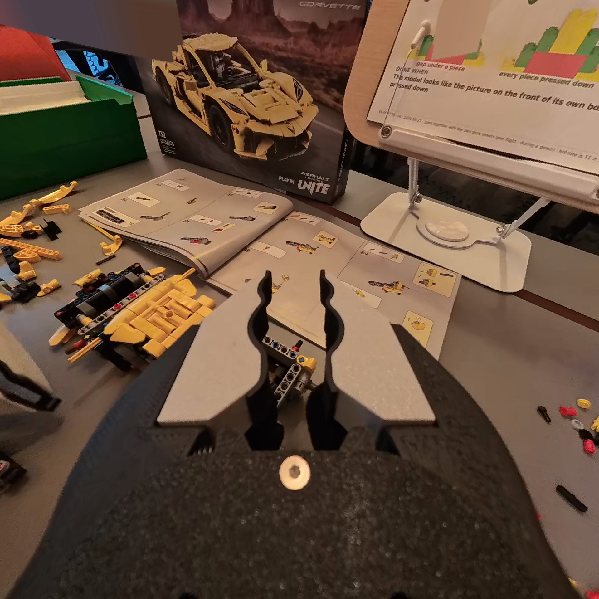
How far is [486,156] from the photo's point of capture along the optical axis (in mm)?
230

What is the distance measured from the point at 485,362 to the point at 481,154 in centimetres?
19.6

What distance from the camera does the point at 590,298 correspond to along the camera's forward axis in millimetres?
313

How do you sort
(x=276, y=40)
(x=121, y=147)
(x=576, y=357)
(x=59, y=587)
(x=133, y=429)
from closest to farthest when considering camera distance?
(x=59, y=587)
(x=133, y=429)
(x=576, y=357)
(x=276, y=40)
(x=121, y=147)

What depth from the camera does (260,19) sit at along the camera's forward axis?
12.26 inches

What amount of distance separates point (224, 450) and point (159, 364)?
3.7cm

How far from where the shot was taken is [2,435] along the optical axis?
186 millimetres

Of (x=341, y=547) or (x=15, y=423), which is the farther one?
(x=15, y=423)

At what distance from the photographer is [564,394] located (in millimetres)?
229

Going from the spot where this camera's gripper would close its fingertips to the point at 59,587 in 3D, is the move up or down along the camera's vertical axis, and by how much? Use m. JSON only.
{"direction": "down", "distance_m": 0.058}

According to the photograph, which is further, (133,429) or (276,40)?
(276,40)

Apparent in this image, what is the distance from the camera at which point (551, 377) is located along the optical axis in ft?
0.787

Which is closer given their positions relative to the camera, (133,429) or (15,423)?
(133,429)

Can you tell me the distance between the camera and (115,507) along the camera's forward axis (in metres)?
0.045

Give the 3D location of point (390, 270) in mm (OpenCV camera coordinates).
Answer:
(118, -37, 324)

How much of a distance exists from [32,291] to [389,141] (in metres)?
0.416

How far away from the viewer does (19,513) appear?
15.9cm

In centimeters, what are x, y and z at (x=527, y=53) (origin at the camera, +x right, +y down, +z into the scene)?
(19.1, -20.7, 21.1)

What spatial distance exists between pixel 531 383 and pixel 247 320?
0.283 meters

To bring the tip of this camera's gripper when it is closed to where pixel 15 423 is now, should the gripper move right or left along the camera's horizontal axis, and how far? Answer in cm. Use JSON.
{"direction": "left", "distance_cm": 21.6}

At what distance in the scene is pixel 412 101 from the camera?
0.261 m

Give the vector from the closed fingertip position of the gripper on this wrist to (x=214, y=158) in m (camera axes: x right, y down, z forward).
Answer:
(-0.158, -0.250, 0.318)

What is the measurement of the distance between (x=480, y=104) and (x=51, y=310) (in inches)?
18.42

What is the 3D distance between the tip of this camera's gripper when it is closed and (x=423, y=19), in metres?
0.296

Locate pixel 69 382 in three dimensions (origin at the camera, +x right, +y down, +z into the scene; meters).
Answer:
(-0.196, 0.071, 0.214)

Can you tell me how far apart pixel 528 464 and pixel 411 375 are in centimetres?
21.0

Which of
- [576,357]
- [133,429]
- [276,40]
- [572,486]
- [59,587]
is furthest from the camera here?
[276,40]
